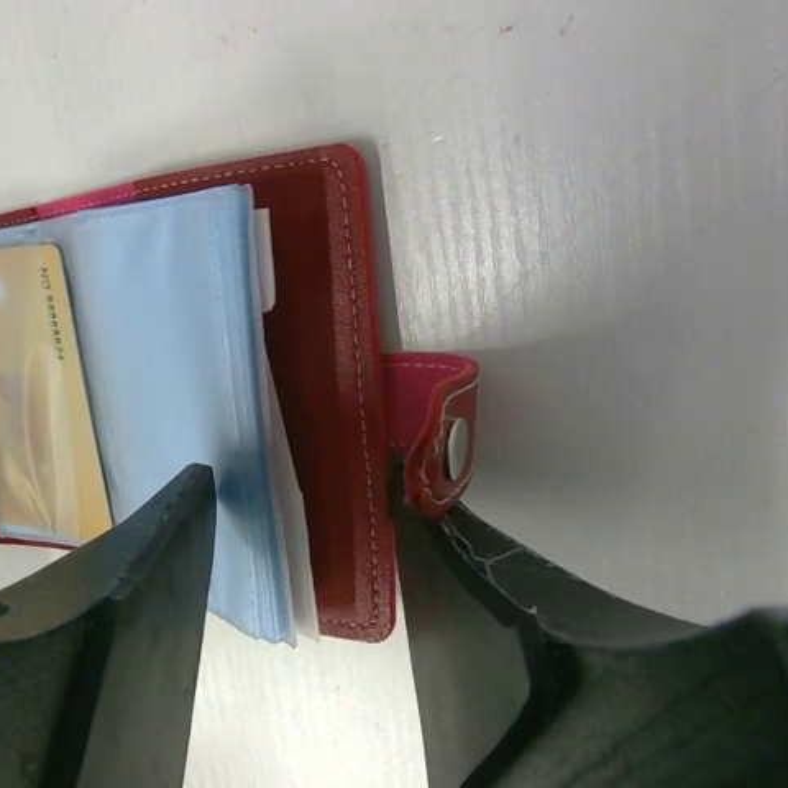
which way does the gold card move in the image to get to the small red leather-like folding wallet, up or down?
Down.
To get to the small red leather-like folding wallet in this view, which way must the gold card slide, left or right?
Right.
